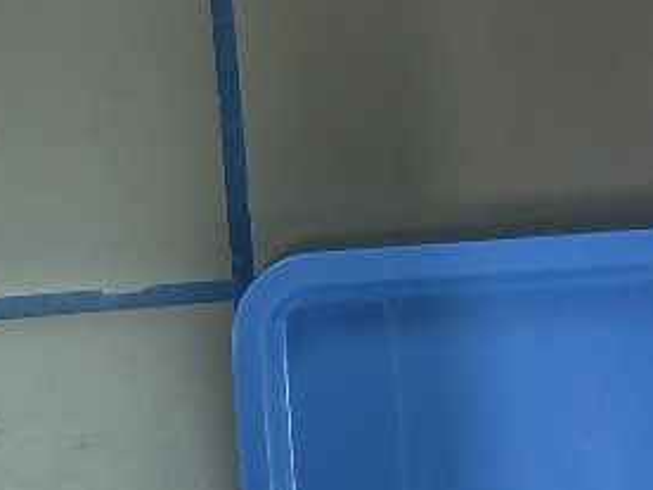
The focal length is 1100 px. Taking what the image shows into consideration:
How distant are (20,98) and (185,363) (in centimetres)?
14.0

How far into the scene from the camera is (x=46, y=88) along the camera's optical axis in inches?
18.71

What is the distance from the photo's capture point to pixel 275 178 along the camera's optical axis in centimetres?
49.2

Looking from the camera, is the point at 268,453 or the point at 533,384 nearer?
the point at 268,453

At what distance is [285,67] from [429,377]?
153 millimetres

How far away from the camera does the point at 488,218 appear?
50.6cm

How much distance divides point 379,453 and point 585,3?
220 mm

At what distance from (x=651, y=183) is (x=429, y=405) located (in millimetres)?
140

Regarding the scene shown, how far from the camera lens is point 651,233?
48.3cm

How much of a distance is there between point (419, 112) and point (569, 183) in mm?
73

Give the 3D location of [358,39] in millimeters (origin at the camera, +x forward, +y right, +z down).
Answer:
(492, 14, -92)

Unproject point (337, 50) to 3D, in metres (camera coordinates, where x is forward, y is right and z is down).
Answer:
(0.491, 0.005, -0.087)

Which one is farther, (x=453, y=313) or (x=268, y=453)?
(x=453, y=313)

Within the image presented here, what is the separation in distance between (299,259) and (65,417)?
0.426 ft

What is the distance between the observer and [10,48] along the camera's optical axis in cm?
47.2

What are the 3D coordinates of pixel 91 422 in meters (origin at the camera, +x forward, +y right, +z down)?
(0.489, -0.106, 0.080)

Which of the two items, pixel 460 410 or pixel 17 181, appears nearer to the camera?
pixel 17 181

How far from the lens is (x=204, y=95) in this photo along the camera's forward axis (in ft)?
1.591

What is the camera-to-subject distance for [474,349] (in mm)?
507

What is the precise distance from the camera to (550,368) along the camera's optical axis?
0.512 meters

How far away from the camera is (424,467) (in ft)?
1.668
